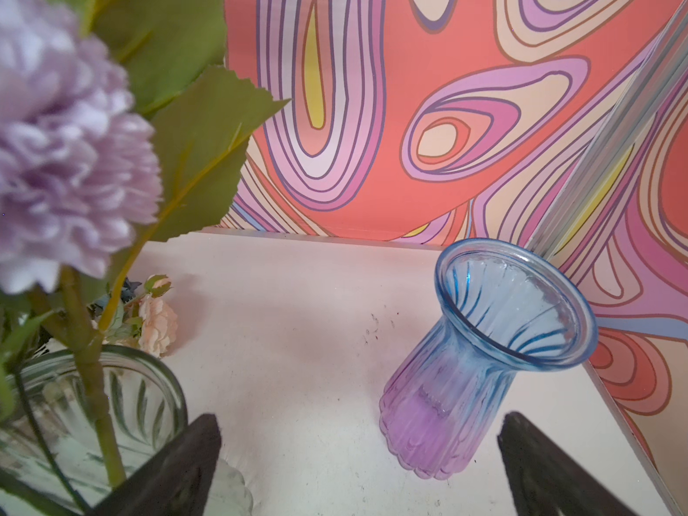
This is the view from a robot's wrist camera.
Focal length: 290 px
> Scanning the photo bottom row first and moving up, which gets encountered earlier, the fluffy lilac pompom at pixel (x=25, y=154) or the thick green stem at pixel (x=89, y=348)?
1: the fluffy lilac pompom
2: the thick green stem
2: the thick green stem
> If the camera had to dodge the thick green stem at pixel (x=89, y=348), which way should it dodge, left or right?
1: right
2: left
1: right
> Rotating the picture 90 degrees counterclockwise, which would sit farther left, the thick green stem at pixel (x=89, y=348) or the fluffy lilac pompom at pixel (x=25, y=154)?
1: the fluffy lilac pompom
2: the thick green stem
1: the fluffy lilac pompom
